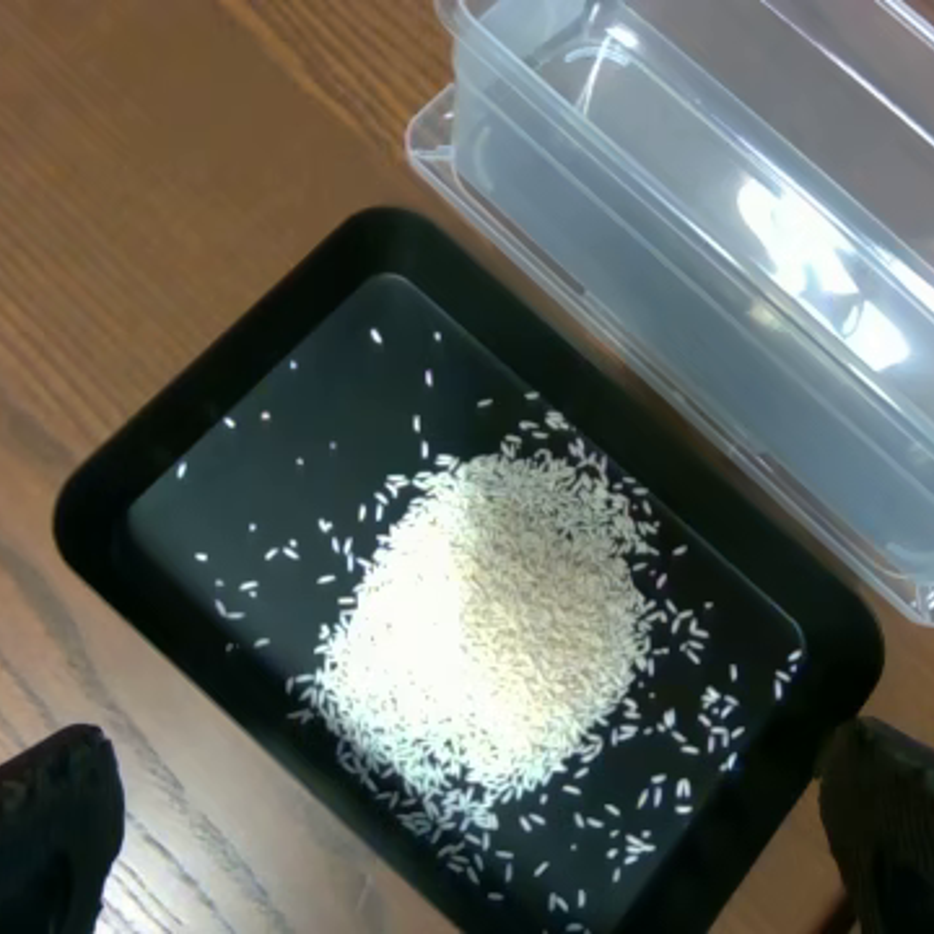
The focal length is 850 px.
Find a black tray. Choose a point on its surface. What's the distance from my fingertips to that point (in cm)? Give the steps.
Where the fingertips would meet: at (458, 767), depth ≈ 9.5 cm
Black tray: at (323, 361), depth ≈ 35.7 cm
Forward = object depth − fingertip depth = 35.7 − 9.5 = 26.2 cm
Right of the fingertips ≈ -6.0 cm
Down from the fingertips ≈ -7.9 cm
Total distance = √(forward² + right² + down²) = √(26.2² + (-6.0)² + (-7.9)²) = 28.0 cm
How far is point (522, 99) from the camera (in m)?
0.289
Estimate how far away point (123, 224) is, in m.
0.364
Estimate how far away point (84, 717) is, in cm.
31.6
